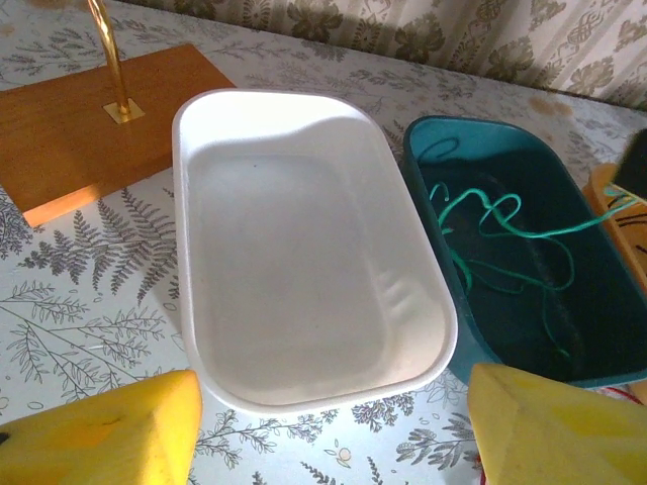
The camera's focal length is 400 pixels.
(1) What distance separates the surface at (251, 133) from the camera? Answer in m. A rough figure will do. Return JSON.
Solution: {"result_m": 0.34}
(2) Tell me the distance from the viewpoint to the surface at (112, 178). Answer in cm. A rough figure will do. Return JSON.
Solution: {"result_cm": 30}
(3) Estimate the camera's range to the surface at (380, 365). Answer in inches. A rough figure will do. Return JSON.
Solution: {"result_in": 11}
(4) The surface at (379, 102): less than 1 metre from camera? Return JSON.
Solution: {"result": true}
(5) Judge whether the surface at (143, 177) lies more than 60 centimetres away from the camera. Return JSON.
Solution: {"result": false}
